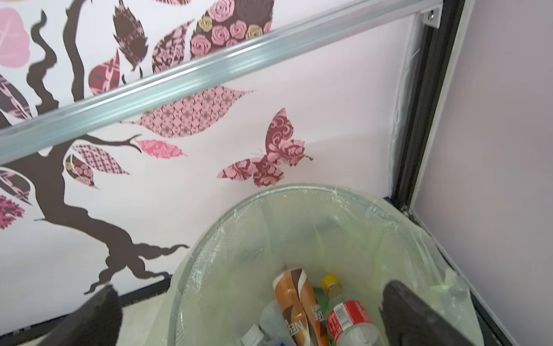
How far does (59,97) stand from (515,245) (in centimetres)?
65.5

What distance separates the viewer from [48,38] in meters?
0.265

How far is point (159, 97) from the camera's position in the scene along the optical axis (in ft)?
1.045

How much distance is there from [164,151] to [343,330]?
359 mm

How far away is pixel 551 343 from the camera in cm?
44.6

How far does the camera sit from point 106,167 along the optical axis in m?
0.412

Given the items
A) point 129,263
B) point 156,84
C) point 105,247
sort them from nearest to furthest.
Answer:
point 156,84 → point 105,247 → point 129,263

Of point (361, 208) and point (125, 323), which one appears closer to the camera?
point (361, 208)

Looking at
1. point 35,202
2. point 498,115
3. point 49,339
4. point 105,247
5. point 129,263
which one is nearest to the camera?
point 49,339

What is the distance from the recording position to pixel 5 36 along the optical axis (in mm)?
250

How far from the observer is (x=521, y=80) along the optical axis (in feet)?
1.087

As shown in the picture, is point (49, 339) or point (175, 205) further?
point (175, 205)

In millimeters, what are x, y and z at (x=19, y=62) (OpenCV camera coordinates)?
(-295, -118, 271)

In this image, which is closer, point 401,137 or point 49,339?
point 49,339

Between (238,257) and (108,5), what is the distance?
32.8 centimetres

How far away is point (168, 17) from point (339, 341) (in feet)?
1.469

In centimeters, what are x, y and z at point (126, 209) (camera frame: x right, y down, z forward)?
(-28.1, 6.3, 48.8)

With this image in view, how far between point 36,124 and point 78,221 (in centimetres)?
23.4

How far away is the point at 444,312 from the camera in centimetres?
25.1

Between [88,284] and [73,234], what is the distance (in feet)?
0.545

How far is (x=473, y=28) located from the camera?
36.1 cm

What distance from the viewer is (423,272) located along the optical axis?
0.904 feet

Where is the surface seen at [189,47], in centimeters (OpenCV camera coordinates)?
(-11.2, -15.0, 32.2)
